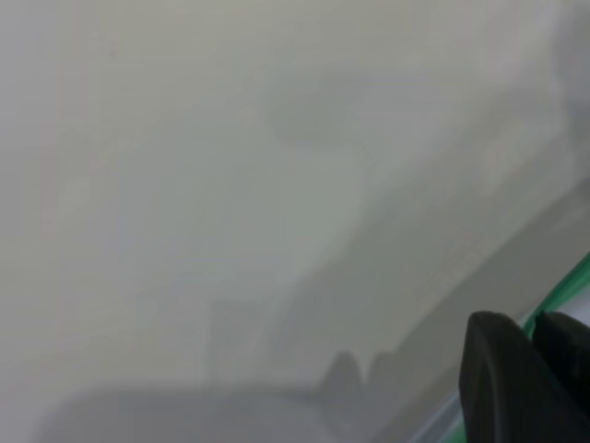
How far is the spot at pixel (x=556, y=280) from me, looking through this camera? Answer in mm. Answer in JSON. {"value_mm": 222}
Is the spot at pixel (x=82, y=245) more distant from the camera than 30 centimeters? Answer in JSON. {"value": false}
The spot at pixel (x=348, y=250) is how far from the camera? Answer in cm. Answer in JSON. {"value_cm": 21.3}
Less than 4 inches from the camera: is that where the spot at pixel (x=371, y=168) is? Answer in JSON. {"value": false}
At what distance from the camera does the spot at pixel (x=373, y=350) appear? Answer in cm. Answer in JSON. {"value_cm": 20.3}
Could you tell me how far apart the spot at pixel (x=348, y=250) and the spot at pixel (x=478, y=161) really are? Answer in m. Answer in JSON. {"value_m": 0.068}
